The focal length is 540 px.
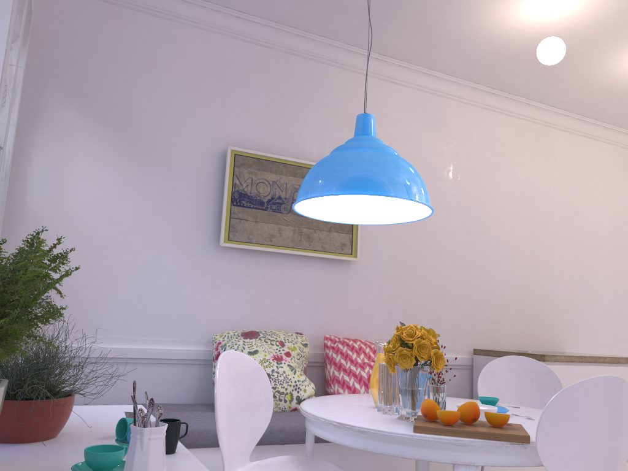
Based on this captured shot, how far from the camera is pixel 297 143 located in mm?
3669

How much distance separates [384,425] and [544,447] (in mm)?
492

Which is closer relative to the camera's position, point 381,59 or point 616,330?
point 381,59

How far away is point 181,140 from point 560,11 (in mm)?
2463

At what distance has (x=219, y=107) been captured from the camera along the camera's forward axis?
3.46 m

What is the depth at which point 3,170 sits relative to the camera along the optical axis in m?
2.51

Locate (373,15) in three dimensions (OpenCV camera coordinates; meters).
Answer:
(0.38, -1.41, 3.49)

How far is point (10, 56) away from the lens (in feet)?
7.21

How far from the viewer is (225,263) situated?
3.35m

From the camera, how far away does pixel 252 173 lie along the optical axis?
11.3ft

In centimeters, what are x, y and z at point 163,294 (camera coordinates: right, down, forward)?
(-87, 34, 316)

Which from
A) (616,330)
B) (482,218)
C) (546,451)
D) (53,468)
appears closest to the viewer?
(53,468)

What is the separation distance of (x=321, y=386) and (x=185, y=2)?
8.47ft

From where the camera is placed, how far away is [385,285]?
383 cm

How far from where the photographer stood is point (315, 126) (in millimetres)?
3750

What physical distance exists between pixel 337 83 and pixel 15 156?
212cm

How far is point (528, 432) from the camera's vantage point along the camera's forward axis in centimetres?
184

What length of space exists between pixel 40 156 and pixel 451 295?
2894 millimetres

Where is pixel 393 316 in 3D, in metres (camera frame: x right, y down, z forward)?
(0.56, 0.57, 3.83)

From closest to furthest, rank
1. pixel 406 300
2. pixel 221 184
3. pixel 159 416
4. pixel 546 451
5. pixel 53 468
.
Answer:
pixel 159 416 → pixel 53 468 → pixel 546 451 → pixel 221 184 → pixel 406 300

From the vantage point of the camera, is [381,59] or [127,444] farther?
[381,59]

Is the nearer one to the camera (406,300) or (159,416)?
(159,416)

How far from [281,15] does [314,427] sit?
8.69ft
